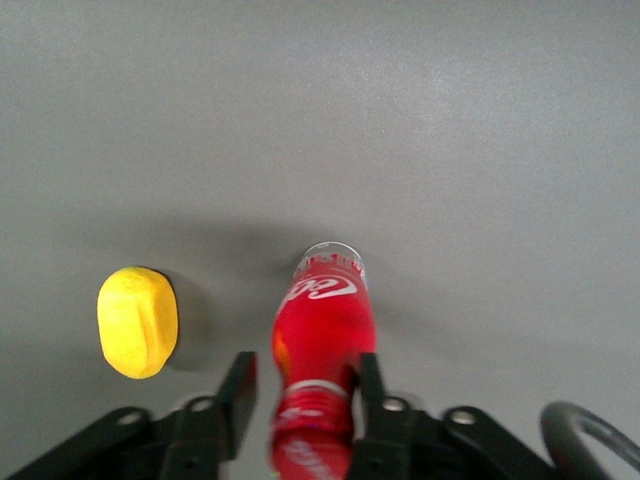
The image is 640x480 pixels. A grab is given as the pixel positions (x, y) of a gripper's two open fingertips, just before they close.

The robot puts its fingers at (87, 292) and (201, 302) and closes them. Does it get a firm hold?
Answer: Yes

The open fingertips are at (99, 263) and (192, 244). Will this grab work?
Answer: No

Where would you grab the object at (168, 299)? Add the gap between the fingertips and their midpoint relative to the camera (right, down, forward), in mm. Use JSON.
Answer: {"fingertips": [[95, 299], [194, 305]], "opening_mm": 73, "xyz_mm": [-130, 45, 277]}

